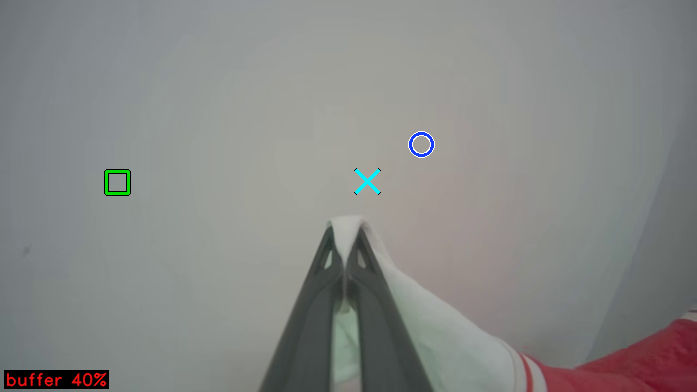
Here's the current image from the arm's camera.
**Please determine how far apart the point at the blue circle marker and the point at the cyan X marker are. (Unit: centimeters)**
approx. 7.0 cm

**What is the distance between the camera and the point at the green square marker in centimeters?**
approx. 24.6 cm

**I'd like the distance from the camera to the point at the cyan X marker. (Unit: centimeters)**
approx. 27.6 cm

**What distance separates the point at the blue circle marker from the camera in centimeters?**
approx. 28.2 cm

